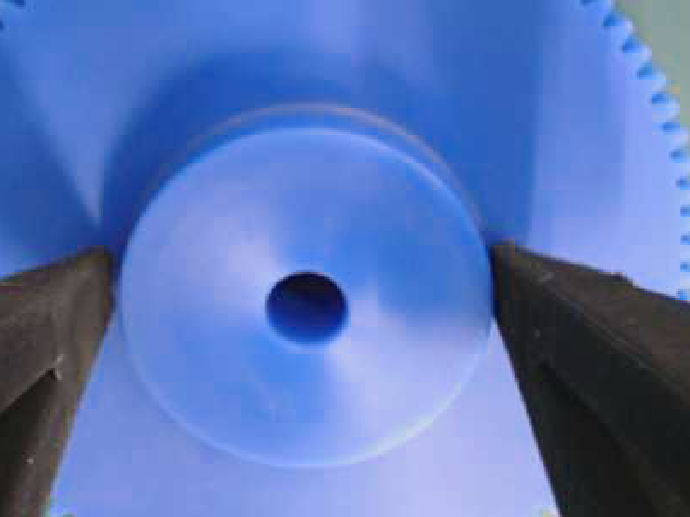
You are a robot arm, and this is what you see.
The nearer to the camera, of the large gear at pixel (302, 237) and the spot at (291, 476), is the large gear at pixel (302, 237).
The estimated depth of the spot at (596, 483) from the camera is one hundred thirty-two millimetres.
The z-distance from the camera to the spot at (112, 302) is one hundred sixty-seven millimetres.
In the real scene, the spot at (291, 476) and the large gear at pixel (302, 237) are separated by forty-eight millimetres, point to point.
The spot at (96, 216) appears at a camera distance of one hundred sixty-nine millimetres.
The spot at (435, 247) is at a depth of one hundred sixty-four millimetres.
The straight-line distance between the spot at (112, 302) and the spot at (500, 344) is sixty-three millimetres.
